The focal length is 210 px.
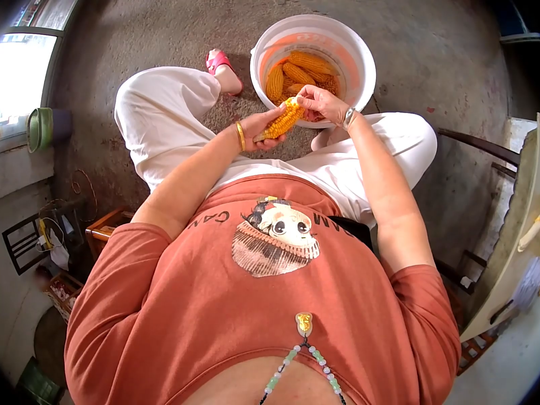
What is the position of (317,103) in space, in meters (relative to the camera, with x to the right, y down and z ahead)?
(0.093, -0.194, 0.368)

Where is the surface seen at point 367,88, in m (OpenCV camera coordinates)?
(0.248, -0.293, 0.430)

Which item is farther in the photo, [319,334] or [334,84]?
[334,84]

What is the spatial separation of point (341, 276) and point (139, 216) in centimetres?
27.7

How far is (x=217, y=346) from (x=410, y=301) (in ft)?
0.699

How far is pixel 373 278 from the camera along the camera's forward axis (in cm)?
19.0

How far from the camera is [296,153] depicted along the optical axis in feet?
2.663

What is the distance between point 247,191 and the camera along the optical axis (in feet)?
1.019

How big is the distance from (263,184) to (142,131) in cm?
27.3

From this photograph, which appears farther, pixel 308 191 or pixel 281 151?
pixel 281 151

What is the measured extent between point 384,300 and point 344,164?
312 mm

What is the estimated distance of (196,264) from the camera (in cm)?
17.3

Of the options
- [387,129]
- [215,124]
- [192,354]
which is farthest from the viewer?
[215,124]

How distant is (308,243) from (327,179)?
9.07 inches

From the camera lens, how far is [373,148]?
1.126ft

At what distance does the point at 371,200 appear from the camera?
1.170ft

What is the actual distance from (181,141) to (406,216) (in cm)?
43.6

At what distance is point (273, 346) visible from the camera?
0.132 meters

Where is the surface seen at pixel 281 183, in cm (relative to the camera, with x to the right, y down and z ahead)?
(1.8, -3.1, 32.8)

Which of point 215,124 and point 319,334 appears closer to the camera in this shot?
point 319,334

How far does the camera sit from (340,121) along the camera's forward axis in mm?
369

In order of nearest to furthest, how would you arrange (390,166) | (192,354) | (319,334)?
(192,354) < (319,334) < (390,166)

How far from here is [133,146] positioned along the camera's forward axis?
353 millimetres
